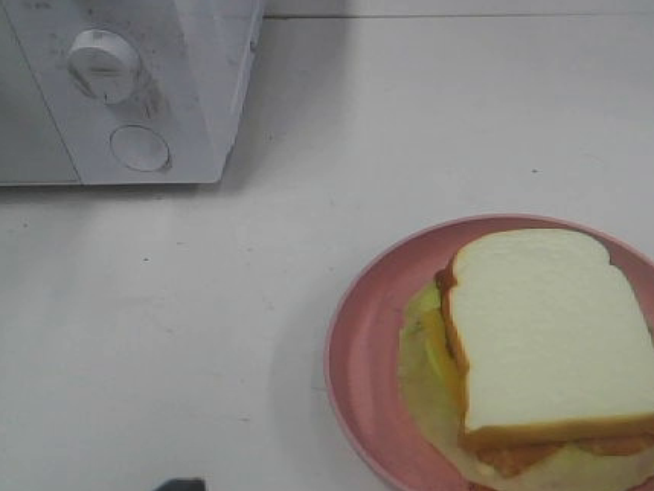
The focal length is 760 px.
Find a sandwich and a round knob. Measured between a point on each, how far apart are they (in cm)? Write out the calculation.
Sandwich: at (540, 385), depth ≈ 36.8 cm
Round knob: at (102, 58), depth ≈ 42.2 cm
Difference in the image plane ≈ 29.2 cm
Depth difference = 42.2 - 36.8 = 5.4 cm
Distance = √(difference in the image plane² + depth difference²) = √(29.2² + 5.4²) = 29.7 cm
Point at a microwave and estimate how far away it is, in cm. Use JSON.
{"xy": [72, 89], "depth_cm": 45.3}
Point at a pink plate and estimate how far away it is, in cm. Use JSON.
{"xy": [363, 336], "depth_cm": 43.6}
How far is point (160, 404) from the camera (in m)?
0.420
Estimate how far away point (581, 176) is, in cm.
54.6
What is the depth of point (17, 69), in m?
0.444
